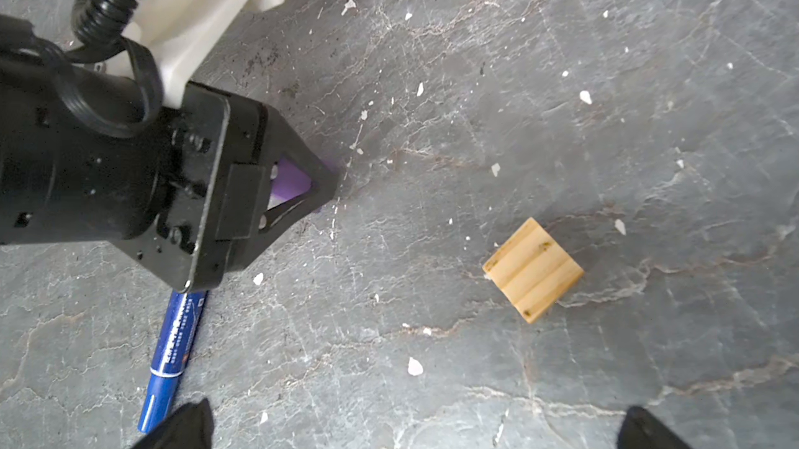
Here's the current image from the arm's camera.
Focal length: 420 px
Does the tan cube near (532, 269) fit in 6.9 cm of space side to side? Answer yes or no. Yes.
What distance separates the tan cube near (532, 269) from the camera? 6.8 in.
